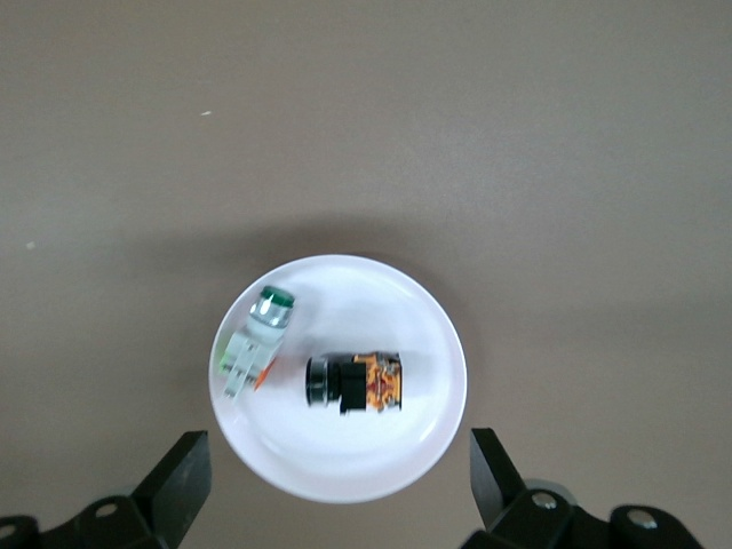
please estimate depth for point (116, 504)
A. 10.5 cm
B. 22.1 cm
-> A
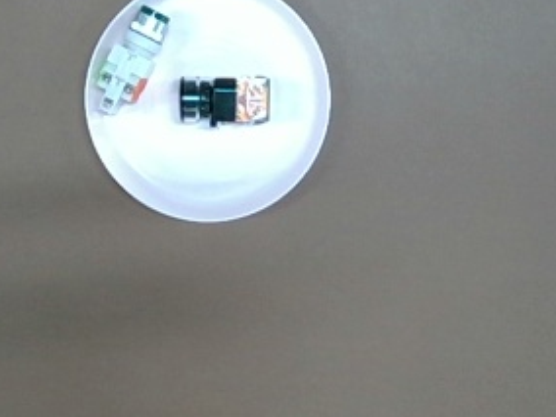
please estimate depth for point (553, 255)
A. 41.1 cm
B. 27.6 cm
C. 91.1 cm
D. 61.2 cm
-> D
